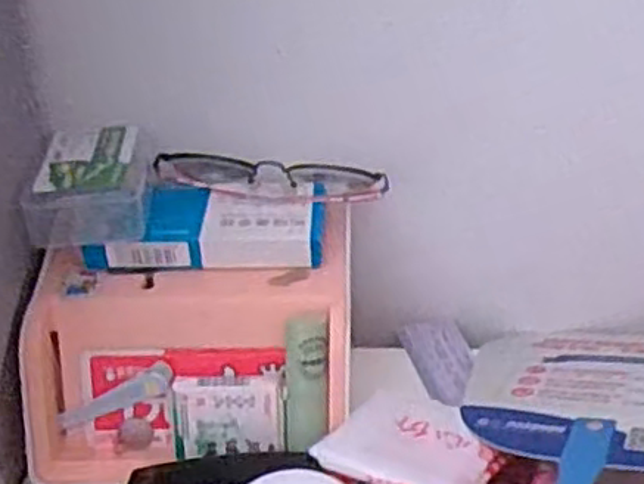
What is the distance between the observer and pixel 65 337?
47.4cm

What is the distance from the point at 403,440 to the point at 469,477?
3.7 centimetres

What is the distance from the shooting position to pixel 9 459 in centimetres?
44.2

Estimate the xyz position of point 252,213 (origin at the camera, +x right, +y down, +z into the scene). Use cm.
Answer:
(-3.9, -1.6, 49.2)

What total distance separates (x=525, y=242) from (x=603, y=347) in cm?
12.3

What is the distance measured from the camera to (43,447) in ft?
1.521

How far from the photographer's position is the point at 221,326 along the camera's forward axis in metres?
0.468

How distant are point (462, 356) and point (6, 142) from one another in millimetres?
298

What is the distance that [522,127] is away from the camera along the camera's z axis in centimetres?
65.1

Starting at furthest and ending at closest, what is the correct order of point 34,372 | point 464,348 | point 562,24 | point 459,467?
point 562,24, point 464,348, point 34,372, point 459,467

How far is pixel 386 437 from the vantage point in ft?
1.375

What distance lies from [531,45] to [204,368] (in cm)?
34.8

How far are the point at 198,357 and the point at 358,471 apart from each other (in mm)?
117

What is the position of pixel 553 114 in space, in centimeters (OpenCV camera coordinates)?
(17.1, -9.4, 64.3)

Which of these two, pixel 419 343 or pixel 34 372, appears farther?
pixel 419 343

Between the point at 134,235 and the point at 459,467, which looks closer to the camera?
the point at 459,467

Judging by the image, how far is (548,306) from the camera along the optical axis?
629 mm

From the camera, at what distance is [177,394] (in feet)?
1.487

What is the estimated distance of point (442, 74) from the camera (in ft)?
2.138

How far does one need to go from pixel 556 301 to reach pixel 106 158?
0.334m

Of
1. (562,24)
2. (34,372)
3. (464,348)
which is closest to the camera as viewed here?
(34,372)

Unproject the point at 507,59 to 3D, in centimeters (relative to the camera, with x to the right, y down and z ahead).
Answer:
(13.8, -13.5, 64.5)

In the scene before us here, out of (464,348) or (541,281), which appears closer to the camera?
(464,348)
